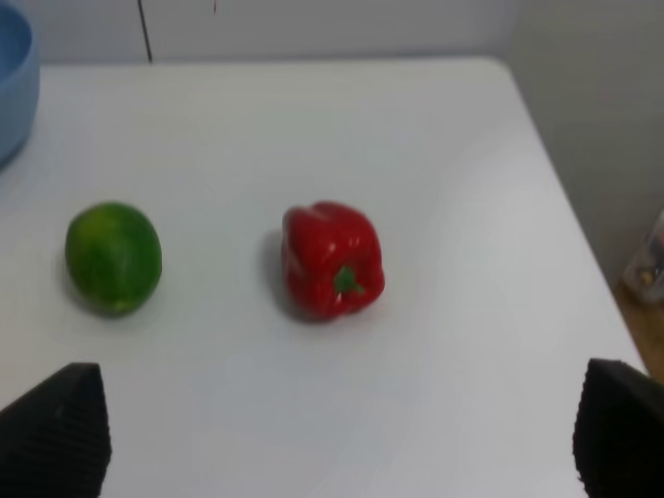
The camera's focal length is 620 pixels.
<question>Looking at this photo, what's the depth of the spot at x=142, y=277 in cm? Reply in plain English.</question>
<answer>The camera sees the spot at x=142, y=277 at a depth of 43.7 centimetres.</answer>
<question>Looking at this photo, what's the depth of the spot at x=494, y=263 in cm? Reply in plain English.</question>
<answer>The camera sees the spot at x=494, y=263 at a depth of 51.3 centimetres.</answer>
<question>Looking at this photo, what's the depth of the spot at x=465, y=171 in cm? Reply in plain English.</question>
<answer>The camera sees the spot at x=465, y=171 at a depth of 58.6 centimetres.</answer>
